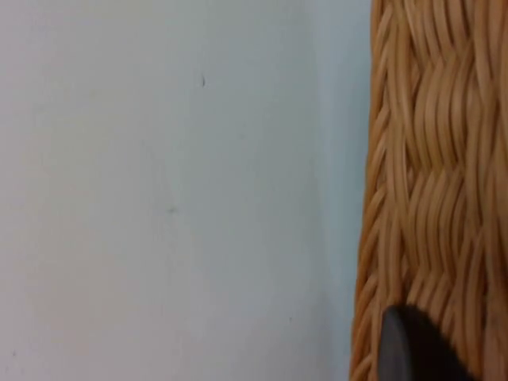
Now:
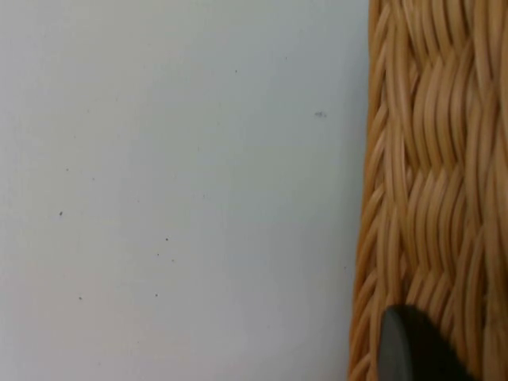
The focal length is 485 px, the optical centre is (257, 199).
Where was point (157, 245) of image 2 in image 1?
out of view
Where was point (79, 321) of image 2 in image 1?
out of view
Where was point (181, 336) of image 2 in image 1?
out of view
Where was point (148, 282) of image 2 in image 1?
out of view
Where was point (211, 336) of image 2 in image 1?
out of view
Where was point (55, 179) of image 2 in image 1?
out of view
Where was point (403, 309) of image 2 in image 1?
on the gripper
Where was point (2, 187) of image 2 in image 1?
out of view
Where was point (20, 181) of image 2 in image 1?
out of view
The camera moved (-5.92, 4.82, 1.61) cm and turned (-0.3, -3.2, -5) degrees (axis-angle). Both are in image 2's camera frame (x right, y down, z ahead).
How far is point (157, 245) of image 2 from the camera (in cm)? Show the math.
In image 1: out of view, so can't triangulate
Estimated depth ≈ 19.0 cm
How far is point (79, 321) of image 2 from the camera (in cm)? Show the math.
In image 1: out of view, so can't triangulate
Estimated depth ≈ 17.5 cm
